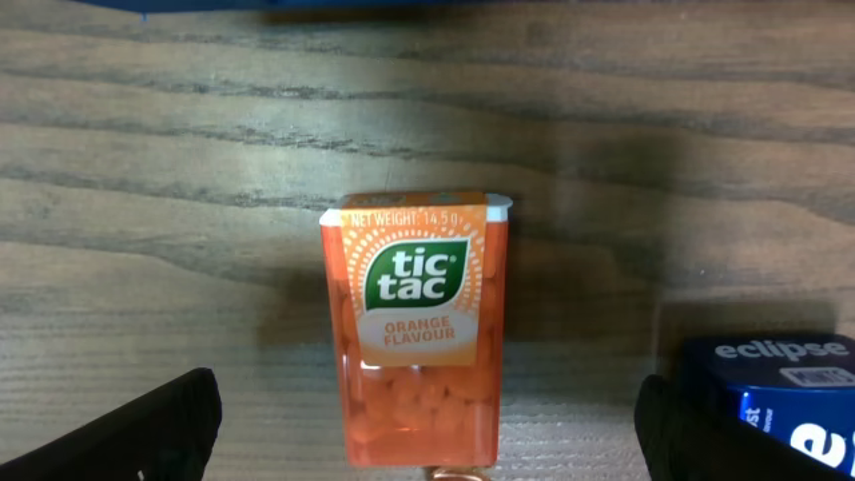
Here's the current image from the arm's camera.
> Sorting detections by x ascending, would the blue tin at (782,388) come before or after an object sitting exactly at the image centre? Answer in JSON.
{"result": "after"}
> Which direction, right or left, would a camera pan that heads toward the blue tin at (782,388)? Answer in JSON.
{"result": "right"}
